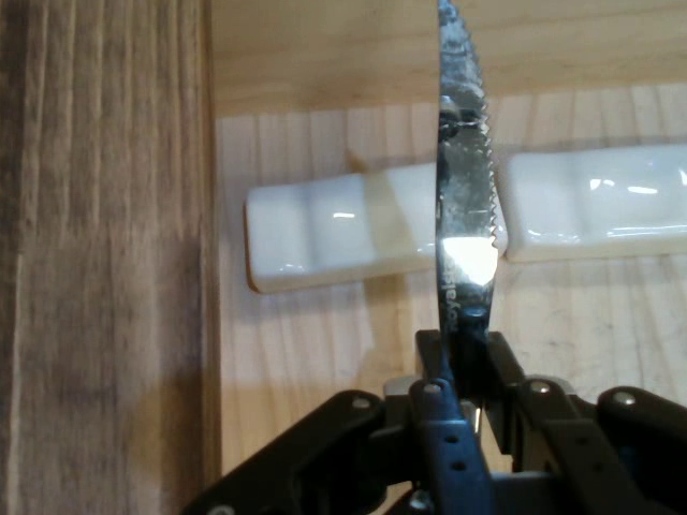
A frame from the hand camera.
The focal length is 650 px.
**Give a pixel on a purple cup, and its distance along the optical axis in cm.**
Purple cup not found

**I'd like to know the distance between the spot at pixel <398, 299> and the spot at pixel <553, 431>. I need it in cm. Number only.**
16.3

